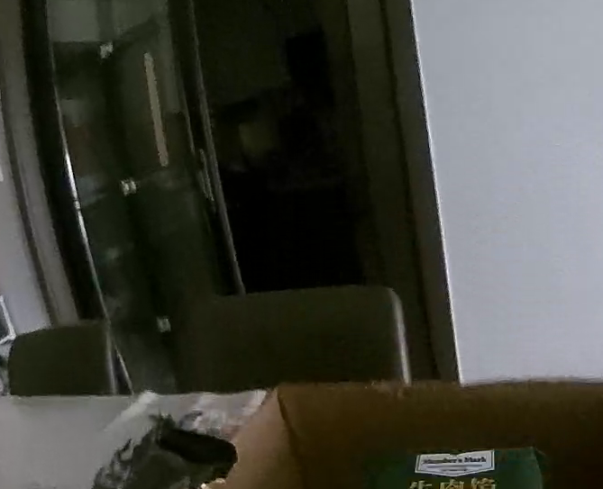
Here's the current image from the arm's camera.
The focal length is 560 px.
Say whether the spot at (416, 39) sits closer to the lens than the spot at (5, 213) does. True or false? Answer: true
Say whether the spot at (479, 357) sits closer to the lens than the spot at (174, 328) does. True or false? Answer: true
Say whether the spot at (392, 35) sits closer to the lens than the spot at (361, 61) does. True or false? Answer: true
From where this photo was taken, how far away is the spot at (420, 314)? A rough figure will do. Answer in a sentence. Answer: The scene depth at the spot at (420, 314) is 1.5 m.
